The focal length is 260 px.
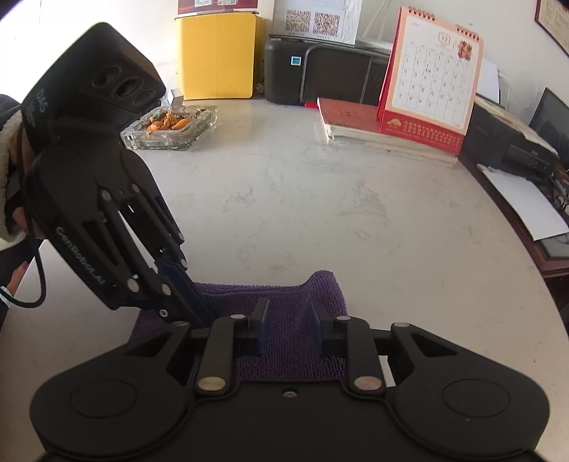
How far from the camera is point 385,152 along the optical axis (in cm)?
42.5

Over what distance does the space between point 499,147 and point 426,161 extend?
0.279 meters

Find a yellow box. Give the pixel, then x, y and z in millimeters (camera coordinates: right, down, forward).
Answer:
[217, 57], at (-169, -433, 486)

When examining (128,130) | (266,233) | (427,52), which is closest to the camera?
(266,233)

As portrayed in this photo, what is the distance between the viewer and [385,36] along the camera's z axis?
569 mm

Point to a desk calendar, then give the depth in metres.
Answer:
(430, 85), 0.339 metres

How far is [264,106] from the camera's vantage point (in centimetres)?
55.5

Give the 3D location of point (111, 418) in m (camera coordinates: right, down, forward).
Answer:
(-0.037, 0.036, 0.037)

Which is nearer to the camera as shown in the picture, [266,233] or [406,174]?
[266,233]

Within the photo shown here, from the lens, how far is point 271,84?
1.659 feet

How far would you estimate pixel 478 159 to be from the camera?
0.523 metres

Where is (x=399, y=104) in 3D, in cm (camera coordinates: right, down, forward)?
(18.3, -23.5, 37.4)

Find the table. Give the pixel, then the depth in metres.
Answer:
(320,213), 0.300 metres

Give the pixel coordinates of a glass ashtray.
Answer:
(171, 126)

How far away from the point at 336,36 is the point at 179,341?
2.222 feet

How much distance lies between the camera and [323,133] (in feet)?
1.510

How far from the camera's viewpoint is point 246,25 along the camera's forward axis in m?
0.431

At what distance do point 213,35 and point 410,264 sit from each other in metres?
0.607

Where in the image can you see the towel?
[322,290]

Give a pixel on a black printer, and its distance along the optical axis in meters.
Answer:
(327, 71), 0.470 meters

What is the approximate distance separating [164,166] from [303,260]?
267 millimetres

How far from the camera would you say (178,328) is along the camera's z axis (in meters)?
0.083
